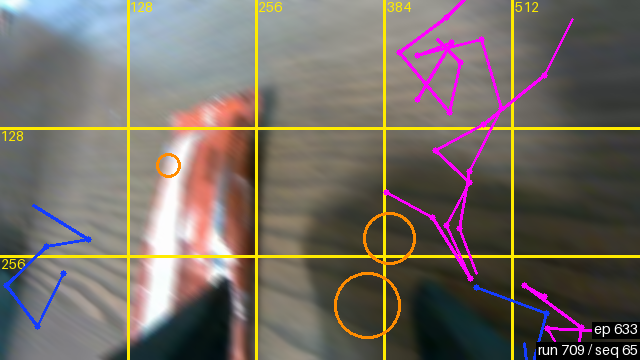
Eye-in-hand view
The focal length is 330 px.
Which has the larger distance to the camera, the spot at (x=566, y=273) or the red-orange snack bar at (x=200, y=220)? red-orange snack bar at (x=200, y=220)
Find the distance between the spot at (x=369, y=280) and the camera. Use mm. 107
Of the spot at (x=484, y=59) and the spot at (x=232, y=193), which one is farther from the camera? spot at (x=232, y=193)
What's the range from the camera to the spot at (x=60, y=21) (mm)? 355
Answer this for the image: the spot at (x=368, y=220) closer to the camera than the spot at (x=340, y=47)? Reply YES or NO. YES
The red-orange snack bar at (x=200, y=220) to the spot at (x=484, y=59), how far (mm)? 115
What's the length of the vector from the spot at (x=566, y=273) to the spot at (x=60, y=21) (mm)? 488
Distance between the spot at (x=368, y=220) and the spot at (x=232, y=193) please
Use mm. 53
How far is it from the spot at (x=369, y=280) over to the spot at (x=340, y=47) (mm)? 91
